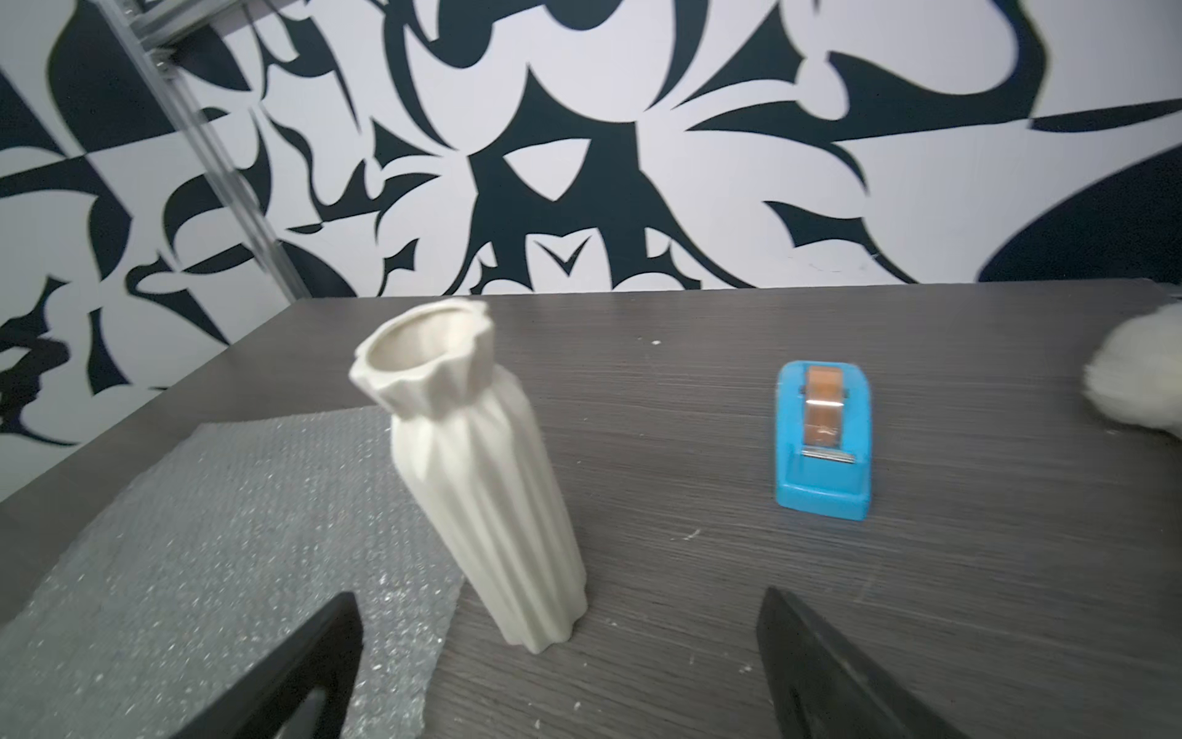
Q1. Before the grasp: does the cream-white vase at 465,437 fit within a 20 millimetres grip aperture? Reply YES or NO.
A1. NO

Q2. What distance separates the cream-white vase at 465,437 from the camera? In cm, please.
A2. 15.4 centimetres

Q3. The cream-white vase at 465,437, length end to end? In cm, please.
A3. 18.3 centimetres

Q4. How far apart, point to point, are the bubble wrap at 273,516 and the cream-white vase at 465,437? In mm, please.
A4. 328 millimetres

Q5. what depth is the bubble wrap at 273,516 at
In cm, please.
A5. 36.9 centimetres

